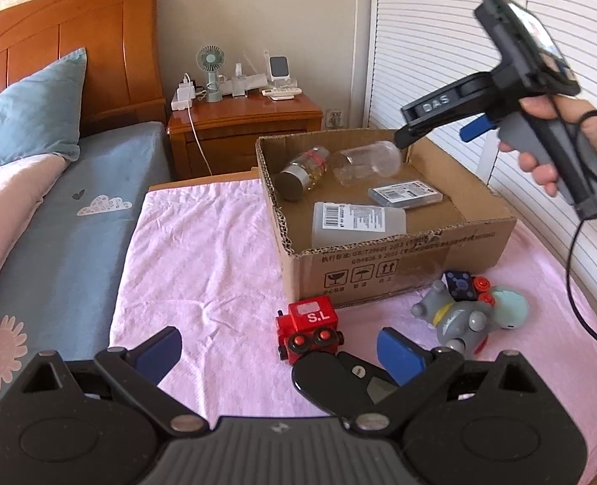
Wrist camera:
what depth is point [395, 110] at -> Approximately 108.6 centimetres.
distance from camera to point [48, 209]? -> 55.0 centimetres.
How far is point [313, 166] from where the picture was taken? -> About 38.4 centimetres.
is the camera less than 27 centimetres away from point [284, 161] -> No
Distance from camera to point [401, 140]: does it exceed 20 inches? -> No
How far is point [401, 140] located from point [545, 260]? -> 27.5 centimetres or so.
